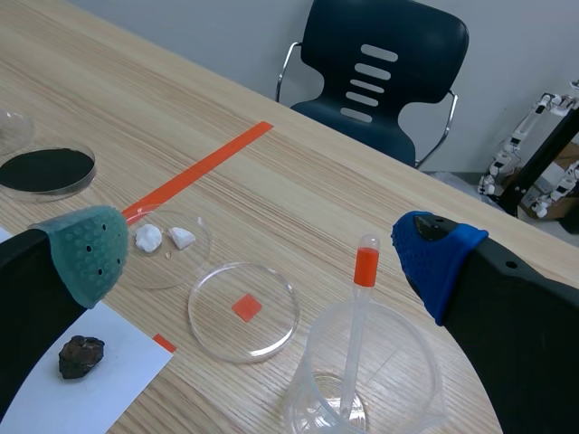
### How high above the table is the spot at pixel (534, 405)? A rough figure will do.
21 cm.

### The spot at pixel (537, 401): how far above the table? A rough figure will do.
21 cm.

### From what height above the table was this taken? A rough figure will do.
27 cm.

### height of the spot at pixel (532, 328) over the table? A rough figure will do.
22 cm.

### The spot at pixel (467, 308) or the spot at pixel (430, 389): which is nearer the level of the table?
The spot at pixel (430, 389).

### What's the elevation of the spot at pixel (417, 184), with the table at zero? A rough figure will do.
0 cm.

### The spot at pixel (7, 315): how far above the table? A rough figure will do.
20 cm.

